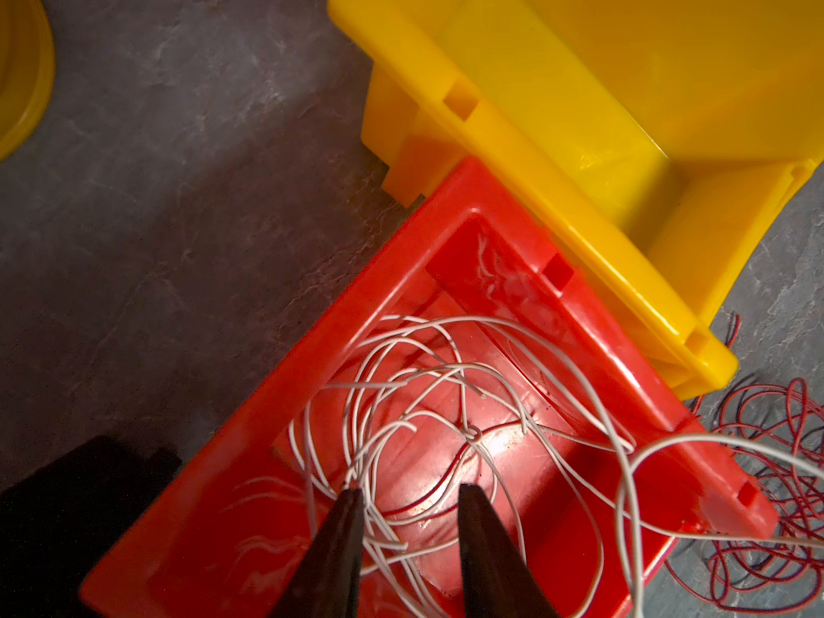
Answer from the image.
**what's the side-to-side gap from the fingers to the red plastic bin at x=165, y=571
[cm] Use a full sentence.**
For the fingers to line up with the red plastic bin at x=165, y=571, the hand should shift 5.1 cm left.

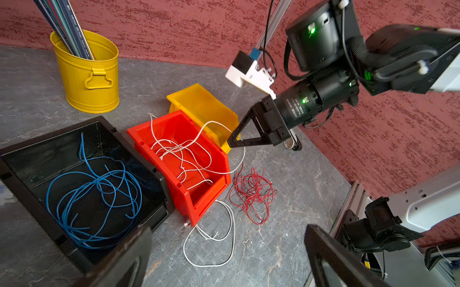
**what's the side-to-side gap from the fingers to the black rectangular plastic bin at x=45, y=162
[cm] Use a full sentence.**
For the fingers to line up with the black rectangular plastic bin at x=45, y=162, the hand should shift 25.3 cm left.

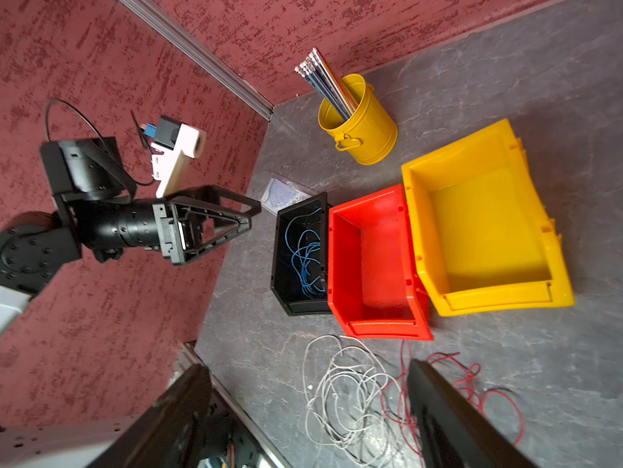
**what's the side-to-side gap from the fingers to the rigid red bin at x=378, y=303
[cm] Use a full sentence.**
For the fingers to line up with the rigid red bin at x=378, y=303, the hand should shift 11.0 cm right.

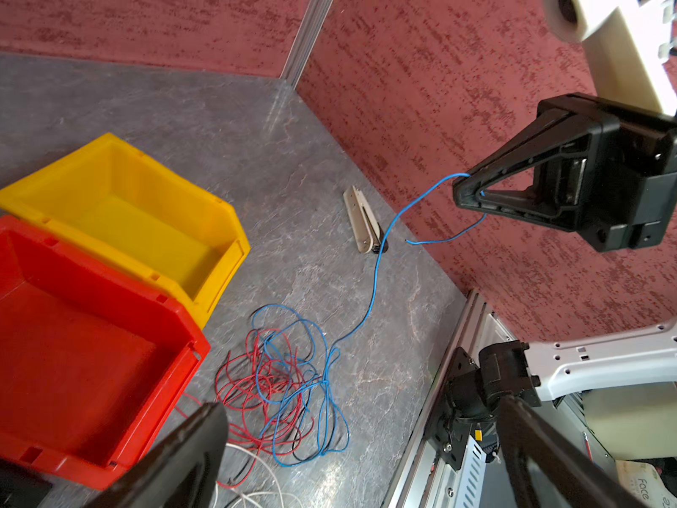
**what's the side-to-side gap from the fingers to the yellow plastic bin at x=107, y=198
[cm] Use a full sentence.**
For the fingers to line up with the yellow plastic bin at x=107, y=198, the hand should shift 30.2 cm left.

